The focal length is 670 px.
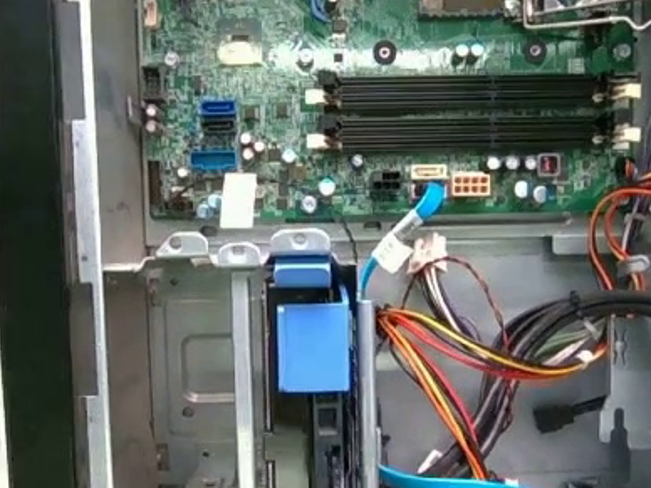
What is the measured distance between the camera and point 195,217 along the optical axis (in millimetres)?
333

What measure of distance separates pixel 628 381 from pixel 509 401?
5.5 centimetres

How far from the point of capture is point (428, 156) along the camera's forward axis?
33.7cm

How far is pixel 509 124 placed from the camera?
1.094ft

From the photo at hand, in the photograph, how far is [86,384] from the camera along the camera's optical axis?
18.2 centimetres

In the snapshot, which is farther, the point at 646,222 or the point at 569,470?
the point at 569,470

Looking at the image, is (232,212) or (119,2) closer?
(232,212)

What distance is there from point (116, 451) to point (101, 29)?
177 mm

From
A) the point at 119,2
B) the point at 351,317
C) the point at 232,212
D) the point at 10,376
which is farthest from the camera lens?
the point at 119,2

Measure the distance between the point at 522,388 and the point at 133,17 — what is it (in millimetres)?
275

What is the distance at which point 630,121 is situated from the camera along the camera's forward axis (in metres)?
0.328

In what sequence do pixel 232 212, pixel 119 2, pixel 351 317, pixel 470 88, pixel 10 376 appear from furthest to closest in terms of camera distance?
pixel 470 88 → pixel 119 2 → pixel 232 212 → pixel 351 317 → pixel 10 376

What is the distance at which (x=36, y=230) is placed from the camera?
177 millimetres

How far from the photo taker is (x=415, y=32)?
1.109ft

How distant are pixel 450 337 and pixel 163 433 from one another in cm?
16.5

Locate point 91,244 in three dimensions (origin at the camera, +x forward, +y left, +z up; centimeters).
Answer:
(18.3, 6.5, 0.0)

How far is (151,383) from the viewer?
34.4 centimetres

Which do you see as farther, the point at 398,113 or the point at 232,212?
the point at 398,113

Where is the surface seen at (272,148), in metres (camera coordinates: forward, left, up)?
(0.333, 0.026, 0.047)

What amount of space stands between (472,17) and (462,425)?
199 millimetres

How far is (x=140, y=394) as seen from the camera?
1.037ft

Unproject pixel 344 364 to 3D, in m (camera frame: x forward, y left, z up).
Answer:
(0.195, -0.006, -0.036)

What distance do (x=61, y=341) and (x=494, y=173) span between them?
23.1 cm
